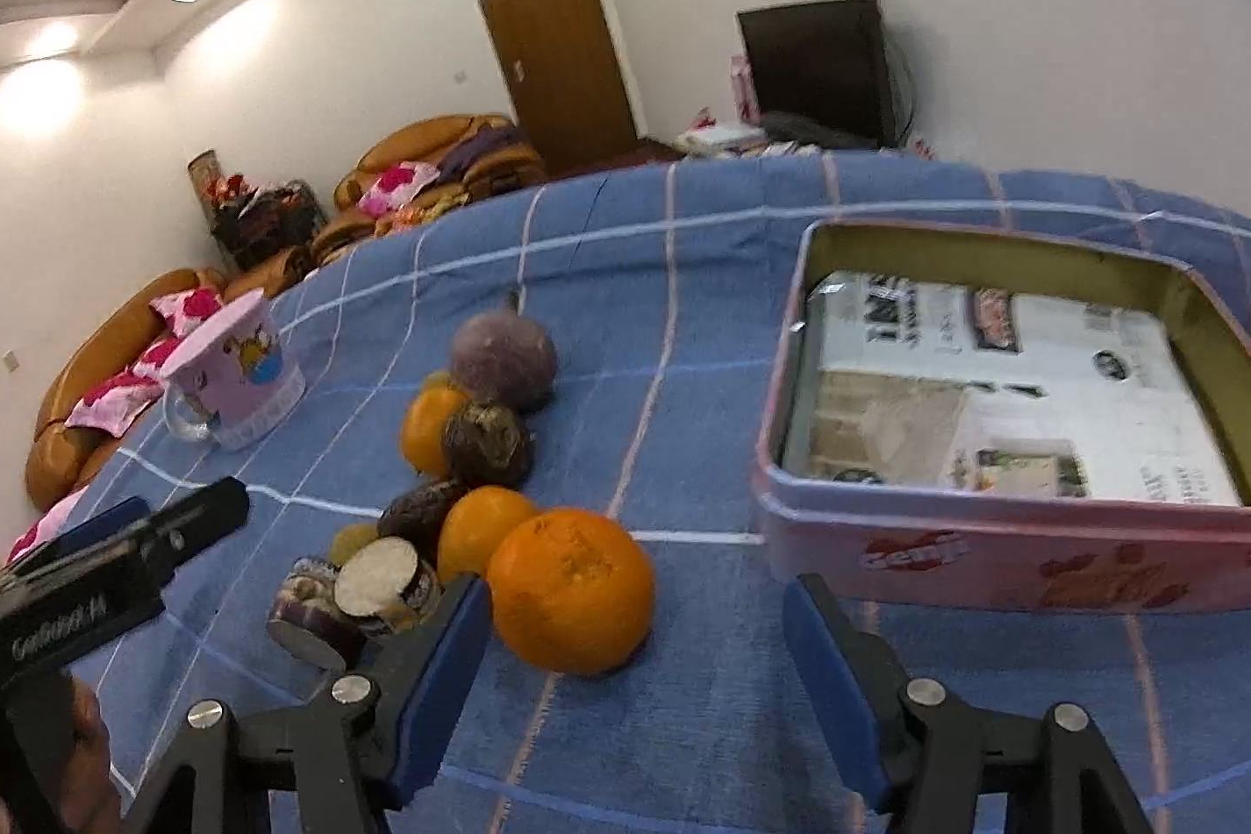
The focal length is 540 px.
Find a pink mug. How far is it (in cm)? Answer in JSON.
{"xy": [231, 370], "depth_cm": 28.4}
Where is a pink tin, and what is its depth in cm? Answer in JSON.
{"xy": [889, 544], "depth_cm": 12.1}
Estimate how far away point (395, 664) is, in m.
0.076
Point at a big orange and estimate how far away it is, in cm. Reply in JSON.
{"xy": [572, 580], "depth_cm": 13.2}
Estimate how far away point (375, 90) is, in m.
3.103
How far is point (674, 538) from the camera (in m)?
0.177
